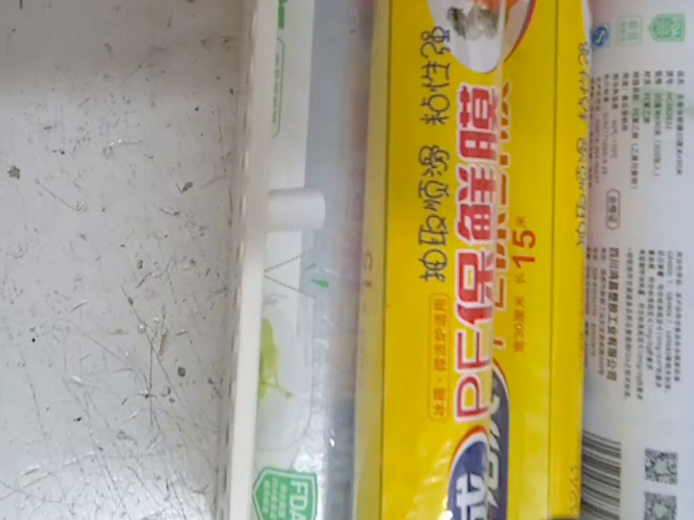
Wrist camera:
**checking depth order, the spot at pixel (519,117) or the spot at pixel (484,297) nearer the camera?**
The spot at pixel (484,297) is the nearer one.

**checking depth order, the spot at pixel (160,351) or the spot at pixel (484,474) nearer the camera?**
The spot at pixel (484,474) is the nearer one.

**checking depth order, the spot at pixel (267,86) or the spot at pixel (213,467) nearer the camera?**
The spot at pixel (267,86) is the nearer one.

**please estimate depth for the spot at pixel (190,118)**
Approximately 260 mm.

**Measure how far the spot at pixel (519,117) and the spot at pixel (267,86) are from each other.**
Best guess: 108 mm.

